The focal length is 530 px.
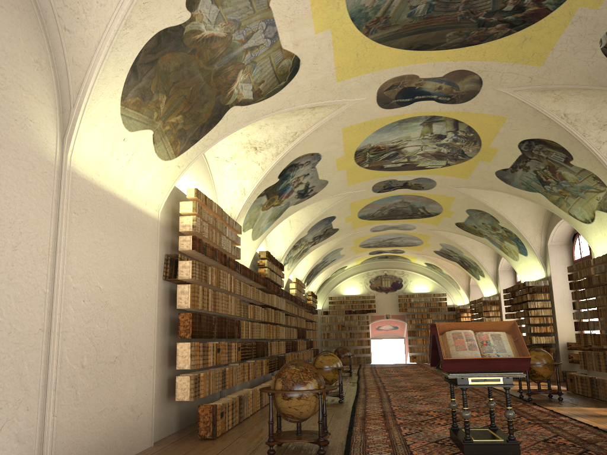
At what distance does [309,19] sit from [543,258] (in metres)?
16.1

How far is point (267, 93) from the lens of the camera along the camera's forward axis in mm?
10499

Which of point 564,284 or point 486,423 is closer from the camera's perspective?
point 486,423

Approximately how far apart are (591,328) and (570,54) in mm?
8334

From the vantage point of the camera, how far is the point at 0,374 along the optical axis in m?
5.56

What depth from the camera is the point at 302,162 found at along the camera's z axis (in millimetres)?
14884

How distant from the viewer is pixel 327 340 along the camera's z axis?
38640mm

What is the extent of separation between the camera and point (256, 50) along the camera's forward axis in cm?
903

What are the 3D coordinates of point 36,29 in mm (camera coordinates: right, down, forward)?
(-3287, -2570, 6470)

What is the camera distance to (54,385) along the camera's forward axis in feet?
20.9

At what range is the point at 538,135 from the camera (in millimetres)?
13740

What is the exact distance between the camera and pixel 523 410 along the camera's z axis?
39.7 feet

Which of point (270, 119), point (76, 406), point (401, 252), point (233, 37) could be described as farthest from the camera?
point (401, 252)

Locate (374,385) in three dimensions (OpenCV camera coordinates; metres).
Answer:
(2.64, 5.48, 19.46)

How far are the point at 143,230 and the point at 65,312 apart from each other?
274 cm

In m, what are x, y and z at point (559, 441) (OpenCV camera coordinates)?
(4.20, 3.33, 8.62)

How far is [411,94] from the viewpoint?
12.6 metres

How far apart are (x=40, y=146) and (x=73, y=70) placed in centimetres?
113

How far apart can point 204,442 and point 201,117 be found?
5850 mm

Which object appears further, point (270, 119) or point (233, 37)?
point (270, 119)

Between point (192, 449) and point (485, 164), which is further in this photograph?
point (485, 164)

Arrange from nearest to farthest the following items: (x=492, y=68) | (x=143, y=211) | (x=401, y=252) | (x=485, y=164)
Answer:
(x=143, y=211), (x=492, y=68), (x=485, y=164), (x=401, y=252)

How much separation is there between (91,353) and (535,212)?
17843 millimetres
